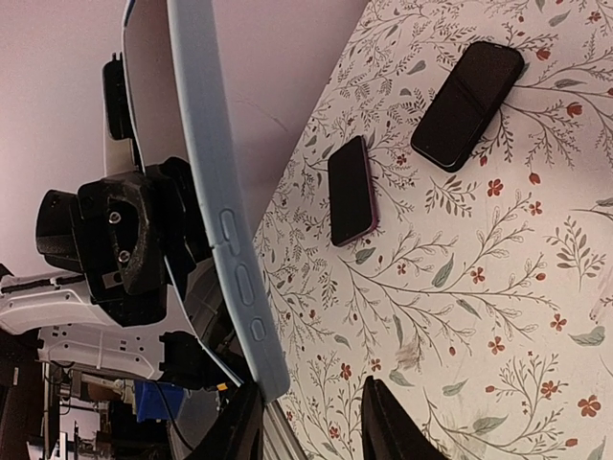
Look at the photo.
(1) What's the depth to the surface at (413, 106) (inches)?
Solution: 14.4 inches
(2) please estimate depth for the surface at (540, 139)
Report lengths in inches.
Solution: 8.9 inches
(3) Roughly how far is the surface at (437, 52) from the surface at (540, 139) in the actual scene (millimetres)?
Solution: 194 millimetres
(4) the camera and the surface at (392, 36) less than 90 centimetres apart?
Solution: yep
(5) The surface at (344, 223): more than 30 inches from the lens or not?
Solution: nope
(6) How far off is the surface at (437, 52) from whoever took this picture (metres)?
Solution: 0.349 metres
